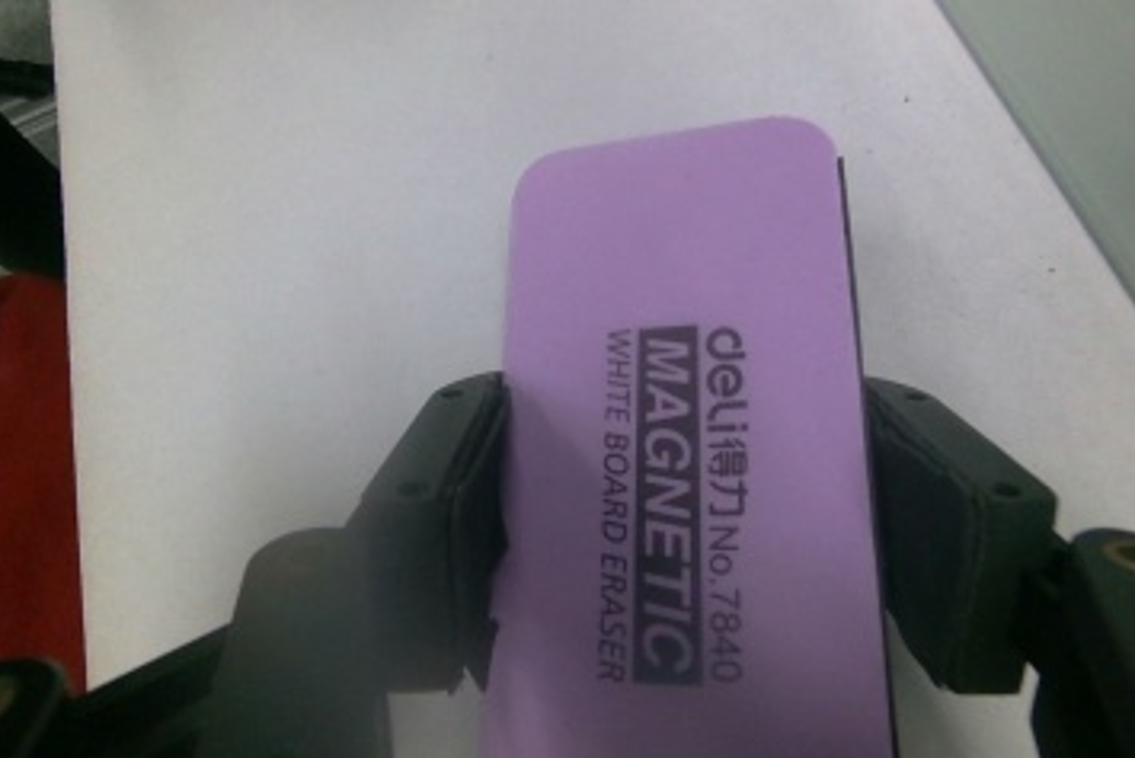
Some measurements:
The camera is 122 millimeters above the table.
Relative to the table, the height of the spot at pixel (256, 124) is 0 millimeters.
